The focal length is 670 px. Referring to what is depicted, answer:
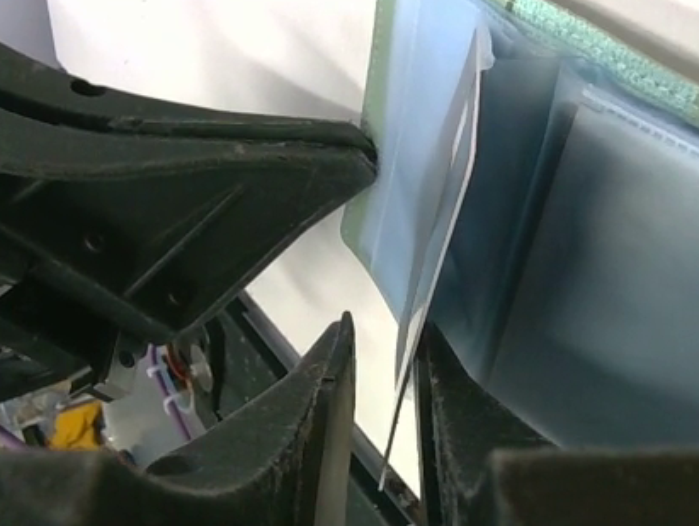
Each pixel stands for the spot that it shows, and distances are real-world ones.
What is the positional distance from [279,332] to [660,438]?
0.213 meters

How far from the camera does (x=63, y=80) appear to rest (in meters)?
0.188

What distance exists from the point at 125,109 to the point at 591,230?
0.126m

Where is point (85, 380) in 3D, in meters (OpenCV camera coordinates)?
(-0.077, 0.034, 0.202)

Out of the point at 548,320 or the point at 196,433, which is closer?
the point at 548,320

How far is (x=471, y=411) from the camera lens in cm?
9.2

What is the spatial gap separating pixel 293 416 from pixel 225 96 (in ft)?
0.720

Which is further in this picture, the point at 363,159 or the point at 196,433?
the point at 196,433

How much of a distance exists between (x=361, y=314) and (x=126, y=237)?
0.084 metres

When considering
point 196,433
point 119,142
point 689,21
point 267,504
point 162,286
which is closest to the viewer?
point 267,504

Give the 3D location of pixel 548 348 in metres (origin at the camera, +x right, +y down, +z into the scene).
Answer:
(0.048, 0.021, 0.158)

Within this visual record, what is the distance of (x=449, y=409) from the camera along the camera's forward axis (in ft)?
0.307

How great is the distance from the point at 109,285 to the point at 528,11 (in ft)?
0.428

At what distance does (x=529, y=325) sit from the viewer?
0.162 metres

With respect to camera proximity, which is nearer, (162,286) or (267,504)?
(267,504)

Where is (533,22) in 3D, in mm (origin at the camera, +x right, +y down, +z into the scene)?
(36, -47, 128)

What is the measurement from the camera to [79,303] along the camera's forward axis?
196 millimetres

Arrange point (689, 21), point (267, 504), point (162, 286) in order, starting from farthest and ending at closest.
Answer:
point (162, 286) > point (689, 21) > point (267, 504)

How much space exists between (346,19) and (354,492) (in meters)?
0.195

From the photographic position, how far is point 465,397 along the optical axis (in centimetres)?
9.8

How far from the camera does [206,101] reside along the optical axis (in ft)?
1.015

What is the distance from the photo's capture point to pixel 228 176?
183 millimetres

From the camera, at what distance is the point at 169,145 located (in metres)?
0.177
